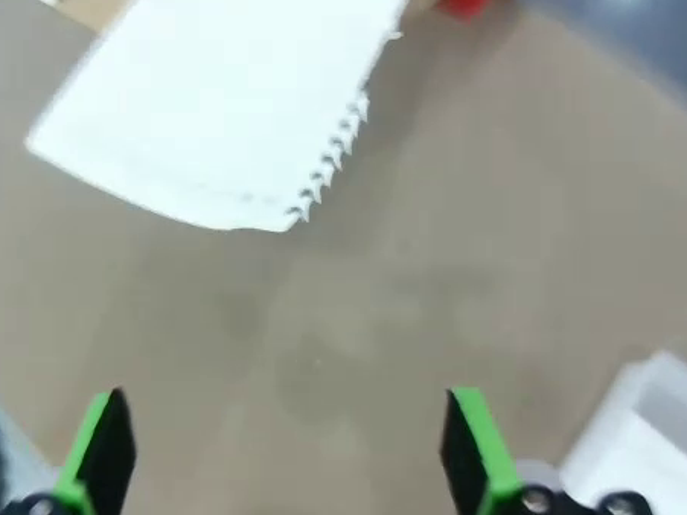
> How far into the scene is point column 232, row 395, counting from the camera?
42.5 cm
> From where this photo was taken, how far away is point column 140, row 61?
22.5 cm
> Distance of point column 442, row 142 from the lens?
43.5 cm
